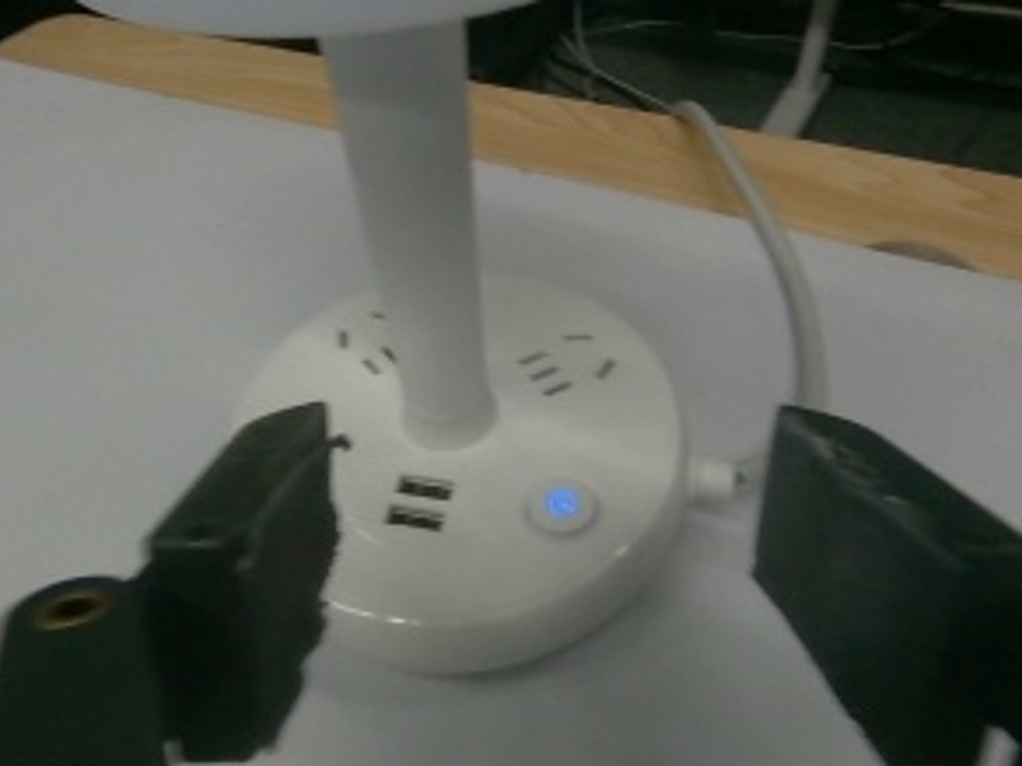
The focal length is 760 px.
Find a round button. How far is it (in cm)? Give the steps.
Pixel: (561, 498)
Edges: (526, 507), (596, 507)
Apparent span = 596 − 526 = 70 px
Real span ≈ 1.6 cm
Depth = focal length × real span / apparent span = 760 × 1.6 / 70 = 17.4 cm
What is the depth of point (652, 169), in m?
0.345
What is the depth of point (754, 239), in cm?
27.5
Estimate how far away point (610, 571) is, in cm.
16.4
